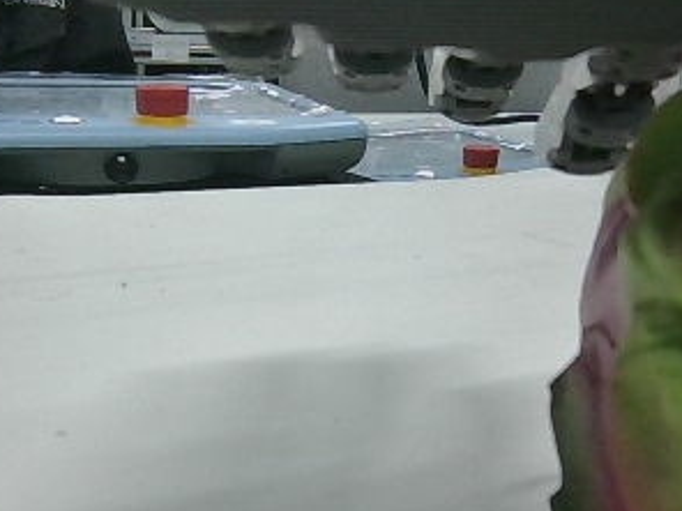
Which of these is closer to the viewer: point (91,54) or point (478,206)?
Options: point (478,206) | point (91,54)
point (478,206)
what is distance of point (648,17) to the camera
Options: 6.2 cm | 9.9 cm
9.9 cm
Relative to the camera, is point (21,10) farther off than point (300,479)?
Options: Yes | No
Yes
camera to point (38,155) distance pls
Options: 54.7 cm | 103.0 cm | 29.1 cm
54.7 cm
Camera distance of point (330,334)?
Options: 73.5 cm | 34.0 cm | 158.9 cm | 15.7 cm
34.0 cm
